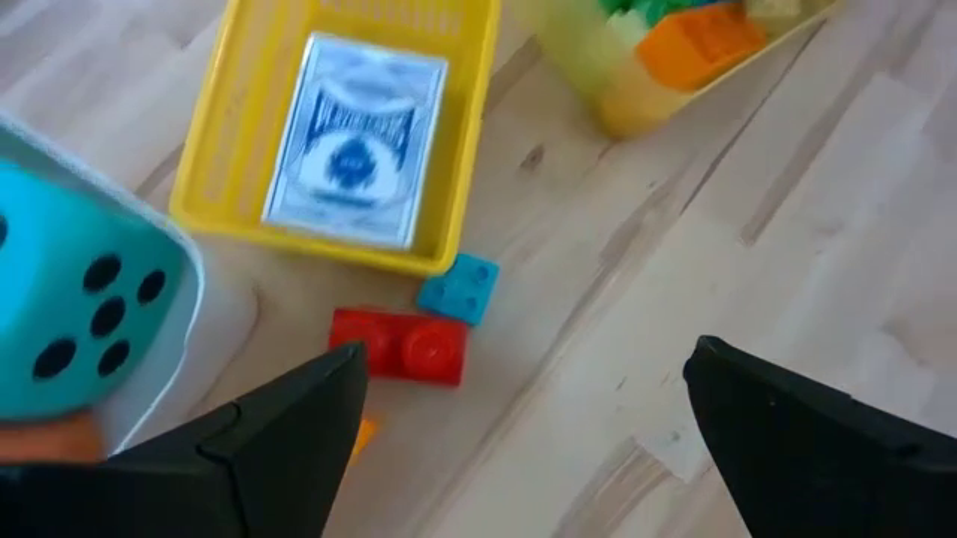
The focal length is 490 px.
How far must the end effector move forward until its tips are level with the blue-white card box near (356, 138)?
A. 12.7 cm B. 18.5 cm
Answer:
A
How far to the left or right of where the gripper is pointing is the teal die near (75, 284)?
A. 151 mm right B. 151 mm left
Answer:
B
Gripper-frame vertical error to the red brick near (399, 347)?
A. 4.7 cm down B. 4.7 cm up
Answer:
A
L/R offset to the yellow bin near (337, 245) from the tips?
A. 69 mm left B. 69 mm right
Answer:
A
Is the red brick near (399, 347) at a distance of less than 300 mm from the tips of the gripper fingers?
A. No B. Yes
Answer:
B
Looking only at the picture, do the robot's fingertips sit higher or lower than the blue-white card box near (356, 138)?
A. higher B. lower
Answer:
B
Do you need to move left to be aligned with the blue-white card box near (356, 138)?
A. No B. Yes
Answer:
B
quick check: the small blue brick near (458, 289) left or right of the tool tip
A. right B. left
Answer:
B
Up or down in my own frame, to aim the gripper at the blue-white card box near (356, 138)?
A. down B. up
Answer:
B
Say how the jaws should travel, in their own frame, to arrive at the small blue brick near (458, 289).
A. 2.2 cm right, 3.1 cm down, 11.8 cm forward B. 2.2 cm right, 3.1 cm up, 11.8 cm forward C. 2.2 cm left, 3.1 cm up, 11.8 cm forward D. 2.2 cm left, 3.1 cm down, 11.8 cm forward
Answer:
D
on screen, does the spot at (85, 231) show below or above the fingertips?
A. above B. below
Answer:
A
